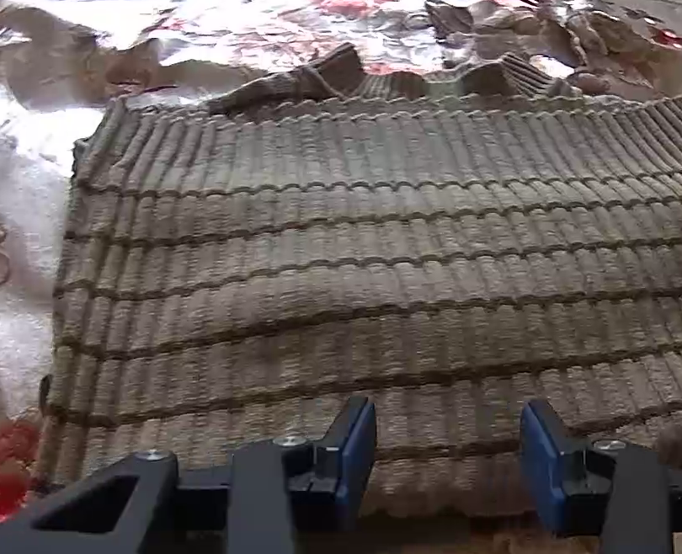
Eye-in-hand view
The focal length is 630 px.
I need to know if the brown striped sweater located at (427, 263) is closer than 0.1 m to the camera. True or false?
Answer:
false
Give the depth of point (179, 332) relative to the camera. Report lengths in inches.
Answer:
9.0 in
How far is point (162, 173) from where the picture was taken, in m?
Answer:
0.290 m
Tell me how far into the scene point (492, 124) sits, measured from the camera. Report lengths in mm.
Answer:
339 mm
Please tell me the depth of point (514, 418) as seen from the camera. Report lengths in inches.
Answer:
8.0 in
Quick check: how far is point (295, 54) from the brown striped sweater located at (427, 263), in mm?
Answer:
232 mm
